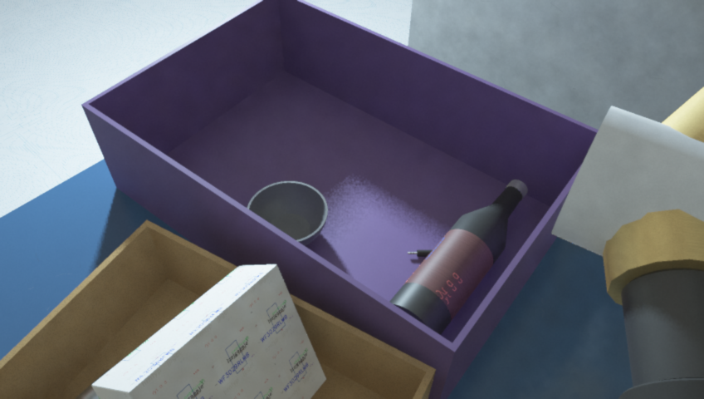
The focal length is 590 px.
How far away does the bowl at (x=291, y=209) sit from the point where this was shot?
Around 89.6 centimetres.
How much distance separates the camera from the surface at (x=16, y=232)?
Around 87.5 centimetres.
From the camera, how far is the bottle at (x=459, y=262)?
Around 75.6 centimetres.
